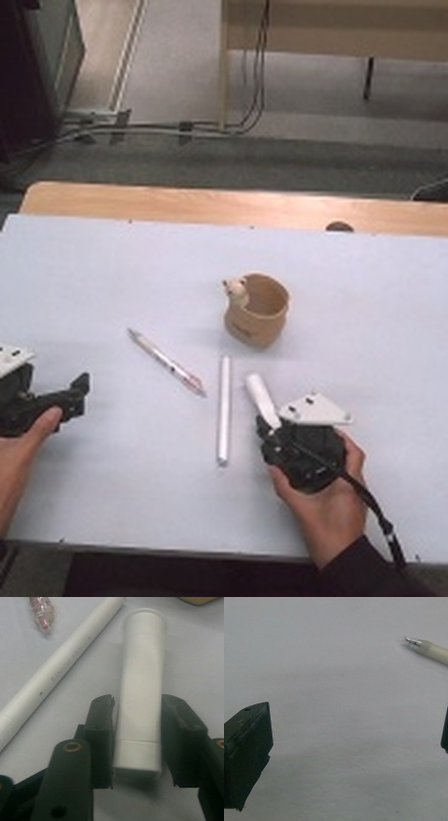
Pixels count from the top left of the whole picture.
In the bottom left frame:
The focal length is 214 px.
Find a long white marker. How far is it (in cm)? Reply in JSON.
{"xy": [46, 679], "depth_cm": 11.7}
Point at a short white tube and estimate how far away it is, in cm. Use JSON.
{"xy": [141, 660], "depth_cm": 9.9}
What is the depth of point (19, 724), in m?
0.11
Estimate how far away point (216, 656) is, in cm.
13.4
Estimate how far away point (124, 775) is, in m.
0.09
